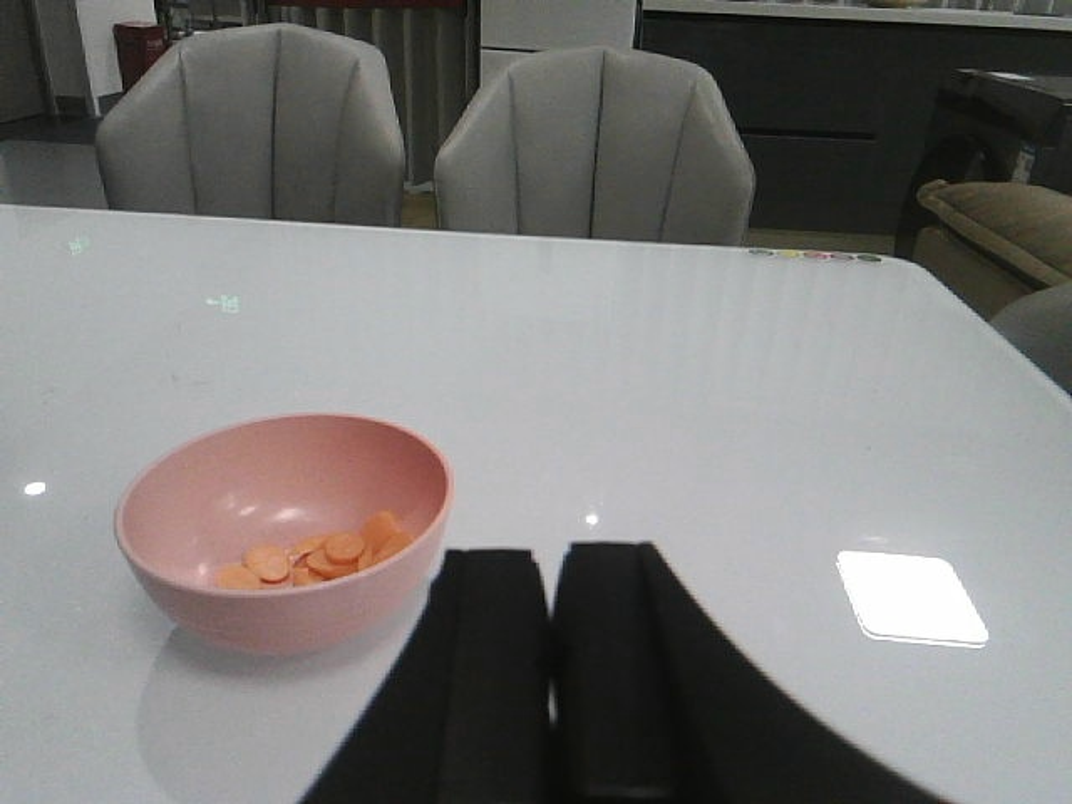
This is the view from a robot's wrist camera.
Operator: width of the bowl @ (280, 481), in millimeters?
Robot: It measures about 123 mm.
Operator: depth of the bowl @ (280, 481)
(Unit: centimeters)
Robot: Roughly 40.8 cm from the viewpoint.
